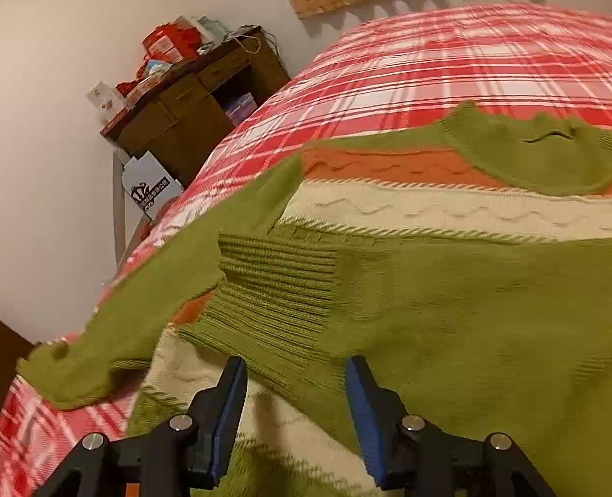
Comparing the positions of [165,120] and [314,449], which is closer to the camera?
[314,449]

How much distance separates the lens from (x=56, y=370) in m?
0.22

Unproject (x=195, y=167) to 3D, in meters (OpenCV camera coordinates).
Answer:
(-0.559, -0.430, 1.453)

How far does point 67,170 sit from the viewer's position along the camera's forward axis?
1233 millimetres

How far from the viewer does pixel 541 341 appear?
8.5cm

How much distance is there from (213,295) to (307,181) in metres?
0.10

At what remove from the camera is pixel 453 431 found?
0.08 m

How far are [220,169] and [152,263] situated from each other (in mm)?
160

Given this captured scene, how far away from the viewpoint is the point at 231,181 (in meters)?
0.29

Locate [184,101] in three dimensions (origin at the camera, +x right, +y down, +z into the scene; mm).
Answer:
(-579, -744, 1285)

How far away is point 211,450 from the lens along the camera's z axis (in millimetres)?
61

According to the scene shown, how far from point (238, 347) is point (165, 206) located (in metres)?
1.65

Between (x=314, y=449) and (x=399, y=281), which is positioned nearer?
(x=314, y=449)

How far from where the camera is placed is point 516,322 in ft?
0.31

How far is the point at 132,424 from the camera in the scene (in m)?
0.12

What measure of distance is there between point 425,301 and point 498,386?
1.87 inches

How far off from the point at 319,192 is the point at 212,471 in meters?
0.17

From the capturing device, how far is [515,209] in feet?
0.43

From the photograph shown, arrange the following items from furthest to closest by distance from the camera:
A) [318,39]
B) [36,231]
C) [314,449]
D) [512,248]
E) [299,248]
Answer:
[318,39] > [36,231] > [299,248] > [512,248] > [314,449]

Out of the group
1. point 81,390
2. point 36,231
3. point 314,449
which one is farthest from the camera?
point 36,231

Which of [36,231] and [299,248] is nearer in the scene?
[299,248]

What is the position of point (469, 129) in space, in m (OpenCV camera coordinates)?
(0.114, -0.087, 0.180)

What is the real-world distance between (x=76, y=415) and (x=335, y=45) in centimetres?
96.4
